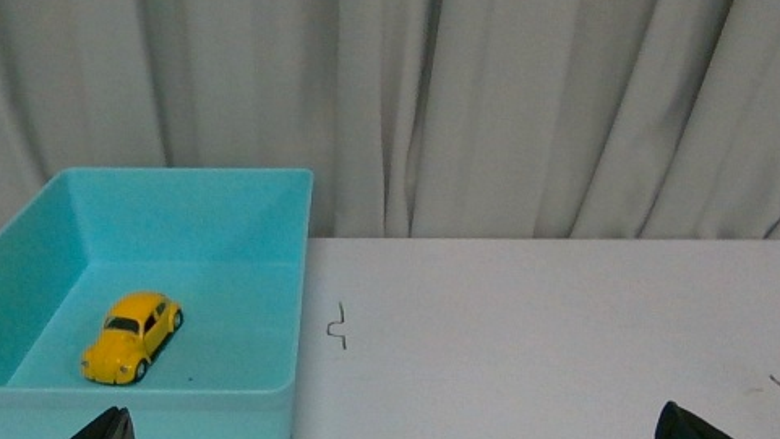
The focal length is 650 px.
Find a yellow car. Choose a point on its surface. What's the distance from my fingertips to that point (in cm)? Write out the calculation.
Where the fingertips would meet: at (383, 412), depth ≈ 10.2 cm
Yellow car: at (141, 323), depth ≈ 48.1 cm
Forward = object depth - fingertip depth = 48.1 - 10.2 = 37.9 cm
Right of the fingertips ≈ -14.6 cm
Down from the fingertips ≈ 1.3 cm
Straight-line distance = sqrt(forward^2 + right^2 + down^2) = sqrt(37.9^2 + (-14.6)^2 + 1.3^2) = 40.6 cm
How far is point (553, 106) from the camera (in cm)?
57.8
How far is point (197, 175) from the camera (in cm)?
57.6
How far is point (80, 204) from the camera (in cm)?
59.7
